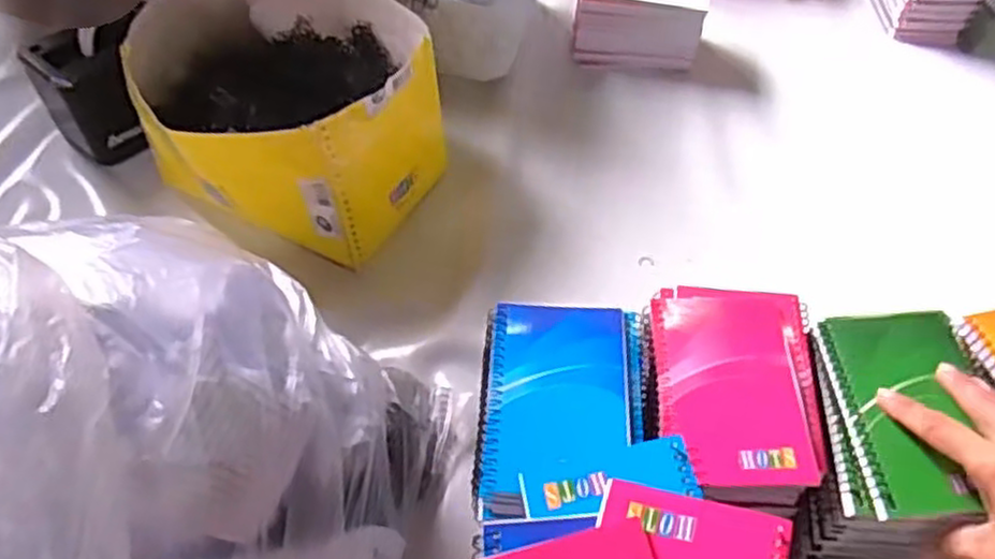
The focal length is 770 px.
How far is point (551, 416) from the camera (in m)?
0.452
